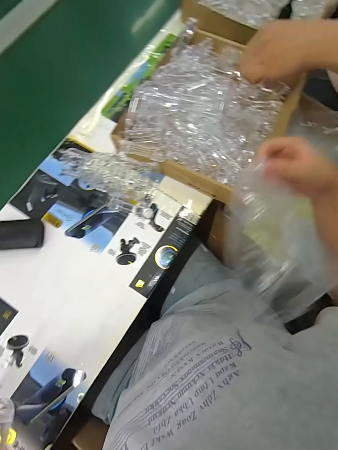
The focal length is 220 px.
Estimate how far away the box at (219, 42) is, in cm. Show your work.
Edges: (242, 45), (168, 176)
Actual size ≈ 30.1 cm
Size in the image = √((242 − 168)² + (176 − 45)²) = 150 px
Distance = focal length × actual size / size in the image = 220 × 30.1 / 150 = 44.1 cm
